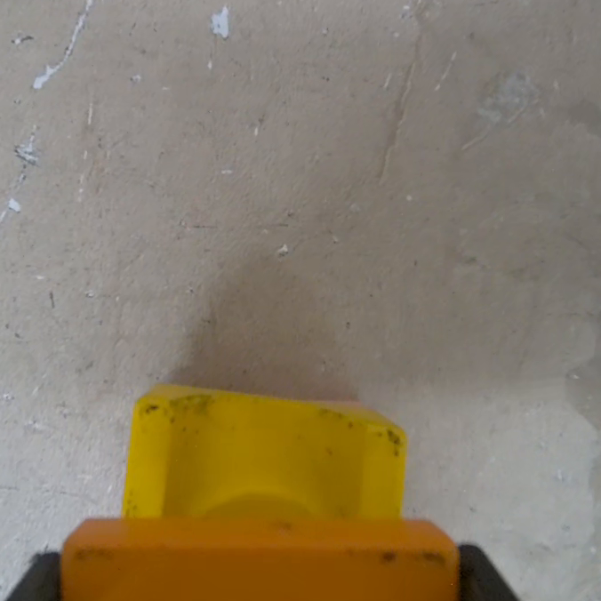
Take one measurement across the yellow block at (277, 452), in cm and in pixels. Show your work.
Physical size ≈ 5.7 cm
Edges: (130, 450), (404, 454)
Size in the image = √((404 - 130)² + (454 - 450)²) = 274 px
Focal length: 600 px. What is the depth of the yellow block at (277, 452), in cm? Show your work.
Distance from the camera = focal length × physical size / size in the image = 600 × 5.7 / 274 = 12.5 cm
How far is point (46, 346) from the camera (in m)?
0.169
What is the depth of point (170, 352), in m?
0.170
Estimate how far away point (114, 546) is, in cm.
8.5
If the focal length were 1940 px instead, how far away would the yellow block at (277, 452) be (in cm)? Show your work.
Distance from the camera = focal length × physical size / size in the image = 1940 × 5.7 / 274 = 40.4 cm
